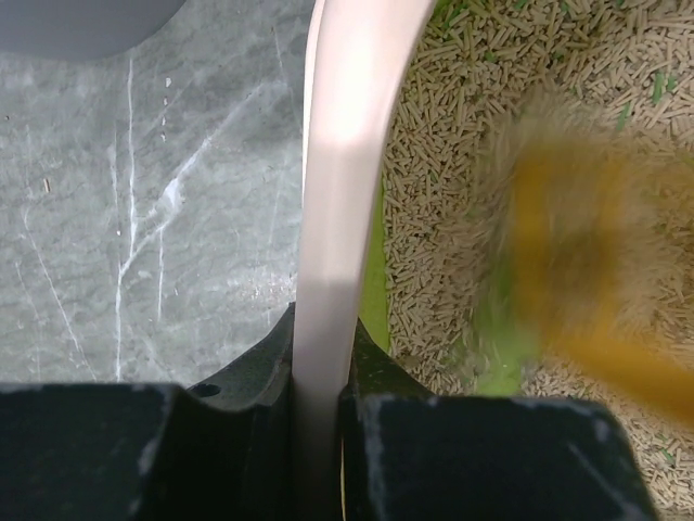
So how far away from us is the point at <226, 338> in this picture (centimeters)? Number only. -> 26.0
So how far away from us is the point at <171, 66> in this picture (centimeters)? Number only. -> 22.5
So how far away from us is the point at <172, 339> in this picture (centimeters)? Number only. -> 26.9
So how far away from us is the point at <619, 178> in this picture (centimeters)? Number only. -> 17.9
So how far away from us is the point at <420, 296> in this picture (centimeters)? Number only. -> 20.7
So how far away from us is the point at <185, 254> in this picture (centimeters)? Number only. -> 25.2
